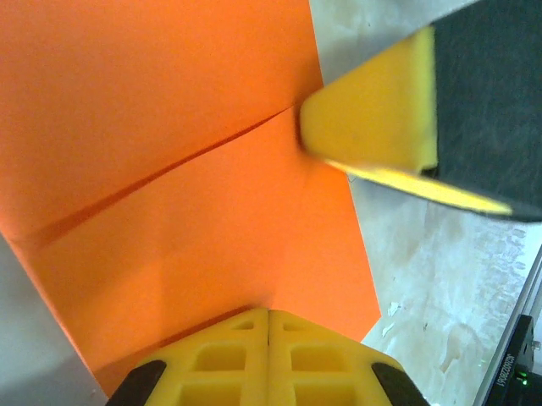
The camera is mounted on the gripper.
The camera is separated from pixel (433, 116) by 76 mm.
When pixel (516, 164) and pixel (441, 371) are compared by distance to the camera, the closer is pixel (516, 164).
Comparing pixel (180, 20) and pixel (435, 392), the smaller distance from the camera belongs to pixel (180, 20).
